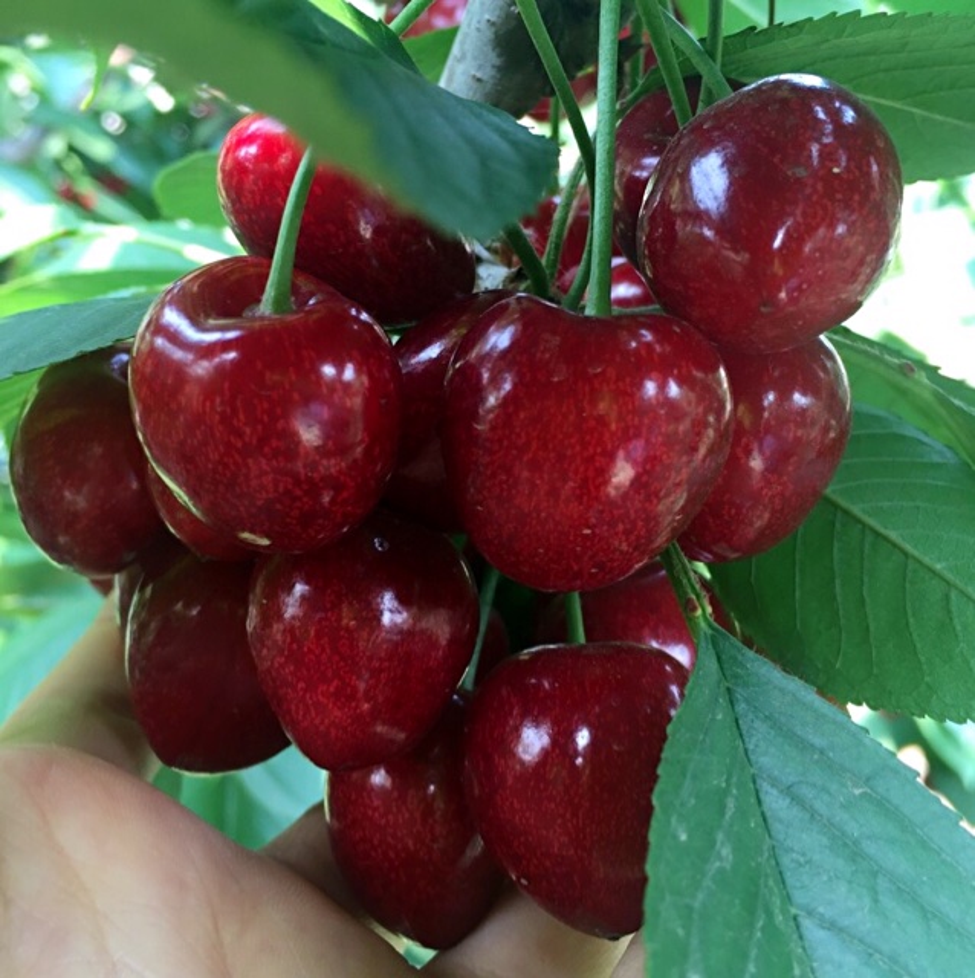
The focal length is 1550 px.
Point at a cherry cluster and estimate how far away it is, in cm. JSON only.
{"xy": [482, 450], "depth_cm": 14.2}
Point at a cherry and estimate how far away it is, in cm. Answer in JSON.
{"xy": [581, 440], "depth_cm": 14.0}
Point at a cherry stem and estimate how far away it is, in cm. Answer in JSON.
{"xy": [288, 242], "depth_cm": 14.1}
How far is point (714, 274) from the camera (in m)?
0.143
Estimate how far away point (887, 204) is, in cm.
14.3
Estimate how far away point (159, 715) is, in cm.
17.7
